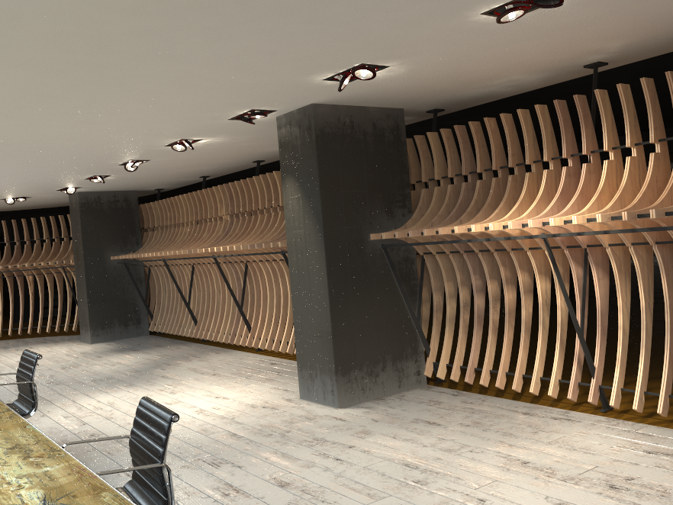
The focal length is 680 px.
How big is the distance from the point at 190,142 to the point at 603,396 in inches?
194

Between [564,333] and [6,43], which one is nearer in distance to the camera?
[6,43]

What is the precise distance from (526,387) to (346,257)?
2.10 m

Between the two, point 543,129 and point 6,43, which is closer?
point 6,43

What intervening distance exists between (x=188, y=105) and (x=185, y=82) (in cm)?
80

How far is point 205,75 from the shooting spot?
15.7 ft

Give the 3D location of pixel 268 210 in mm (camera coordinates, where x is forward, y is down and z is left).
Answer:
(9590, -592, 962)

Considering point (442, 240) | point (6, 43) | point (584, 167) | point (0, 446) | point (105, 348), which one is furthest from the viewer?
point (105, 348)

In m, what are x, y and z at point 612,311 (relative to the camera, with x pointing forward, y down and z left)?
(11.05, 0.95, -4.44)

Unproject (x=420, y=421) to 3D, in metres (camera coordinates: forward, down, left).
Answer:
(5.53, 1.37, -0.68)

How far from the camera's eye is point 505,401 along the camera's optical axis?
5.95 meters

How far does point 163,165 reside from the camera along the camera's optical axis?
957cm

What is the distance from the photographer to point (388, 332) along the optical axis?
654cm

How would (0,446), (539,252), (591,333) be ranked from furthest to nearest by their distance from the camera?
(591,333) > (539,252) > (0,446)

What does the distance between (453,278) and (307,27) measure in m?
3.55

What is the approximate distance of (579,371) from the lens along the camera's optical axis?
5.55 meters

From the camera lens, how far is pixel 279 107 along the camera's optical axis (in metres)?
6.18

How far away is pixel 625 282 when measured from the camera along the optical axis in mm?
5324

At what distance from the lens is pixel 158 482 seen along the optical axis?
286 centimetres

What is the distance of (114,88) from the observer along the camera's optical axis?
4.93 m

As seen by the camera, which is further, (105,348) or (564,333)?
(105,348)

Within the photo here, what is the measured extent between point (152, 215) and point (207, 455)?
27.7 ft

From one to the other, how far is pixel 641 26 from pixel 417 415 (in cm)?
339
